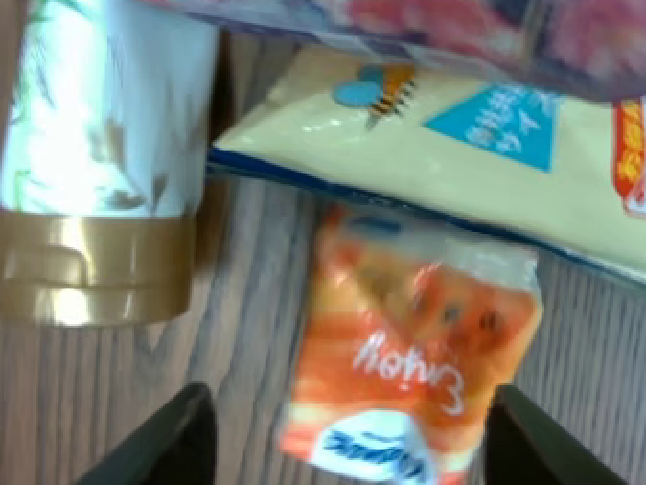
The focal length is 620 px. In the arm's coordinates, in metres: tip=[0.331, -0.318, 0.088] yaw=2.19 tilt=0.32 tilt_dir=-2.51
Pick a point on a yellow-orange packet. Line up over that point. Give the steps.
Yellow-orange packet: at (422, 307)
Going straight down, the gripper lands at: (349, 301)
Offset right in the image ≈ 0.019 m
Offset up in the image ≈ -0.001 m
Image right, in the arm's axes = (cos(yaw), sin(yaw)) = (cos(2.19), sin(2.19)) = (-0.580, 0.814)
Image up, in the arm's axes = (-sin(yaw), cos(yaw)) = (-0.814, -0.580)
Move = offset right × image right + offset up × image up = 0.019 × (-0.580, 0.814) + (-0.001) × (-0.814, -0.580) = (-0.010, 0.016) m
Goal = tip + move = (0.331, -0.318) + (-0.010, 0.016) = (0.321, -0.302) m
Distance to move = √((-0.010)² + 0.016²) = 0.019 m
Lined up to begin with (within 0.02 m)? 0.019 < 0.02, so yes
